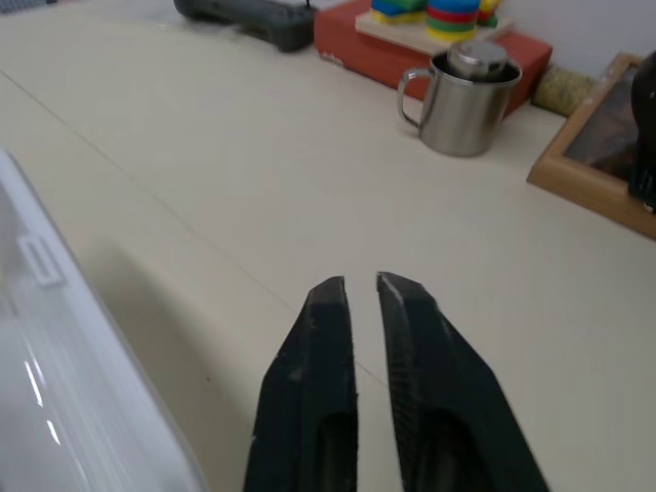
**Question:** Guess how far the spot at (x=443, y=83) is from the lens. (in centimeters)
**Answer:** Looks like 35.1 centimeters.

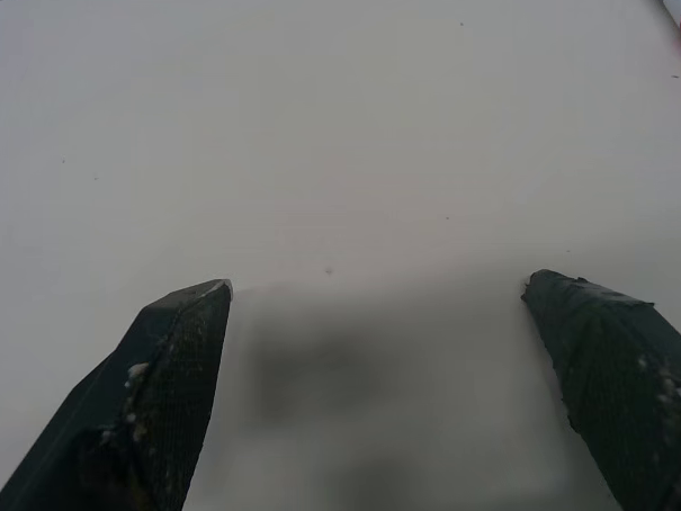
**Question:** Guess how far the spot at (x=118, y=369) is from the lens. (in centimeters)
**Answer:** Looks like 6.3 centimeters.

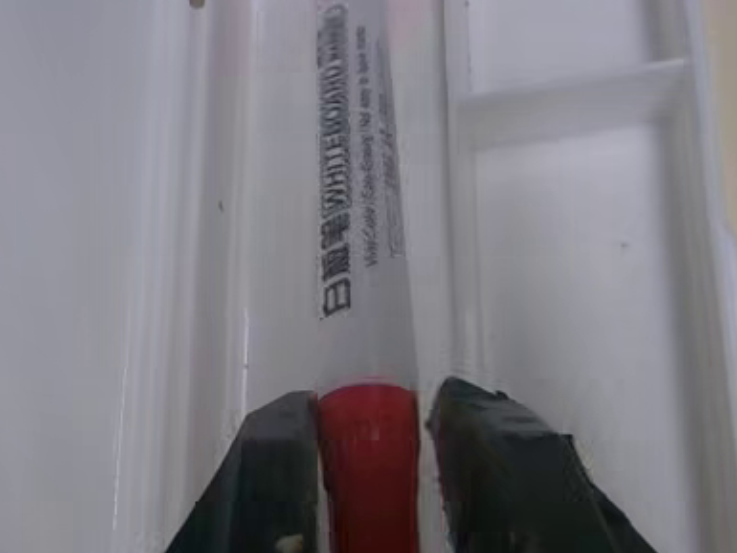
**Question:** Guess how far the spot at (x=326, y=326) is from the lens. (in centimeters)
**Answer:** Looks like 11.4 centimeters.

